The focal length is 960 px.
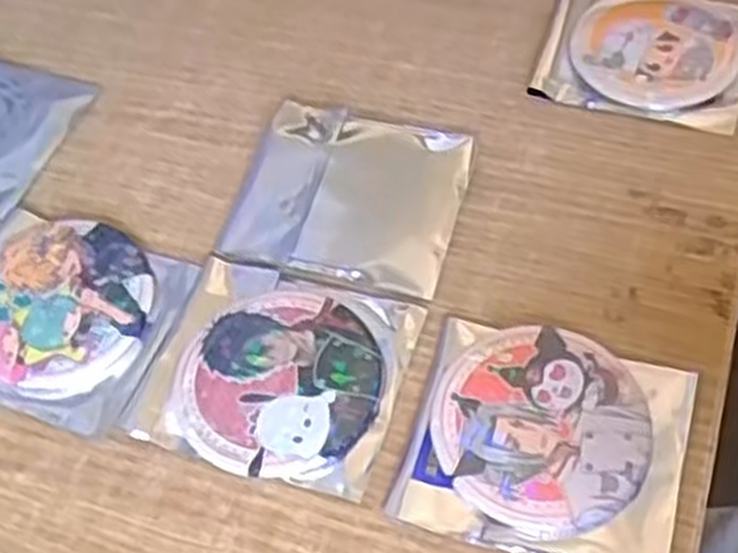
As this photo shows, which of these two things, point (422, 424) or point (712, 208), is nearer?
point (422, 424)

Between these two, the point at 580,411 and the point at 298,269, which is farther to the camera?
the point at 298,269

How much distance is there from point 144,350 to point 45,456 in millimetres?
44

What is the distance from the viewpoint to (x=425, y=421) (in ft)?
0.941

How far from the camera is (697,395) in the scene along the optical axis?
11.23 inches

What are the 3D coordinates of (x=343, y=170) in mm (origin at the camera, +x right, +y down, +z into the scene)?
(-9, -38, 346)

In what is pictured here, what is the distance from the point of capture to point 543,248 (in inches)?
12.71

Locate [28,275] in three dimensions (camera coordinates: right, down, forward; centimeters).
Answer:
(-11.5, 0.0, 33.0)

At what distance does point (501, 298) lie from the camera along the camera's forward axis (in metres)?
0.314

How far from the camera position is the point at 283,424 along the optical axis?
0.288 meters

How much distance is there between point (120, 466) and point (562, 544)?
133 mm

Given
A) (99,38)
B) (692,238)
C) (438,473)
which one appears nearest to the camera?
(438,473)

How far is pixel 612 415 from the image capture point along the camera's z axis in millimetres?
279

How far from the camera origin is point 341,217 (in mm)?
335

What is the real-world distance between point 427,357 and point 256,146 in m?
0.114

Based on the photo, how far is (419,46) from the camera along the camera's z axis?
15.17 inches

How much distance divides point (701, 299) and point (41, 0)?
0.309 metres

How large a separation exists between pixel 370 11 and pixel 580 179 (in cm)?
12.5

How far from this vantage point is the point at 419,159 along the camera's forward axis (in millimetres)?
343

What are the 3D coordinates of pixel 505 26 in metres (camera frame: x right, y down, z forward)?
(0.055, -0.101, 0.386)

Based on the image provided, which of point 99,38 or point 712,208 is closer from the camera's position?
point 712,208

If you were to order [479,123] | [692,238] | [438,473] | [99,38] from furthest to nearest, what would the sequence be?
[99,38] → [479,123] → [692,238] → [438,473]

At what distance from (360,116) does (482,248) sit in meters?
0.077
